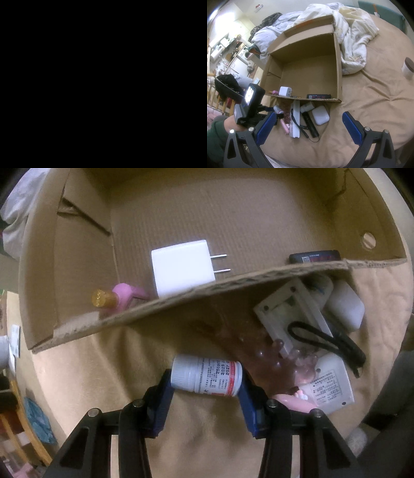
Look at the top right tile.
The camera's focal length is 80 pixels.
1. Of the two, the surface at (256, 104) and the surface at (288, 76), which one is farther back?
surface at (288, 76)
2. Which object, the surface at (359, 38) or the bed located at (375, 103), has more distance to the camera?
surface at (359, 38)
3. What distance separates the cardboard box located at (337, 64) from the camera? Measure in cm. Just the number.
15.0
